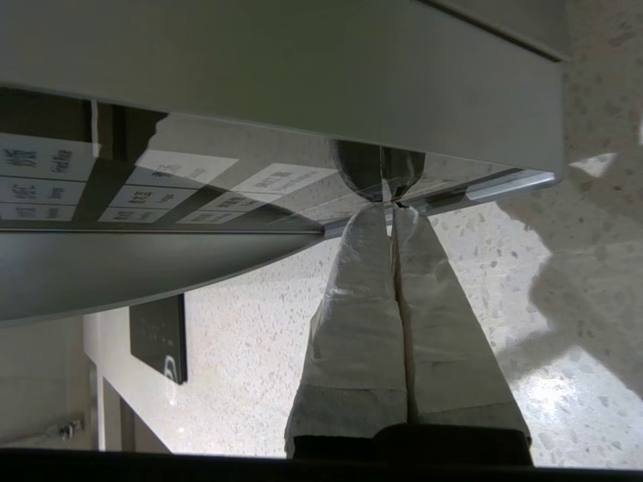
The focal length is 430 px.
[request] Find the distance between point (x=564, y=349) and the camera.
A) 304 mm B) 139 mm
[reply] B
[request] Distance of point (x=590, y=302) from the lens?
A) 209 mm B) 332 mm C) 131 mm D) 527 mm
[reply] C
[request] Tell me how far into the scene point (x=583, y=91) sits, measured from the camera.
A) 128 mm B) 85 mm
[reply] A
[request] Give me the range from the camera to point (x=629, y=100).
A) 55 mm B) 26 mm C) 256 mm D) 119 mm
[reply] D
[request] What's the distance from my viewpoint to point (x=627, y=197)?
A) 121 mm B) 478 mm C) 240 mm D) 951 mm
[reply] A
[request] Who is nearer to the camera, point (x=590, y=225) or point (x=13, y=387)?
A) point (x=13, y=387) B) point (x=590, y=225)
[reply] B
